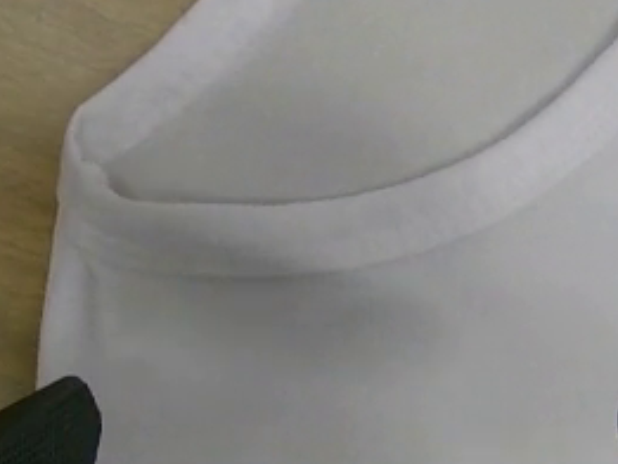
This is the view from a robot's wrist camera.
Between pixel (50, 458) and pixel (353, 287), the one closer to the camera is pixel (50, 458).
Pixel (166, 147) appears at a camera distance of 184 mm.
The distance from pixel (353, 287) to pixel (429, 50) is 51 mm.
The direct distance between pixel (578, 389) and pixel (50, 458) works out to 118 mm.
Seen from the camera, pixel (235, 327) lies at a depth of 189 mm.
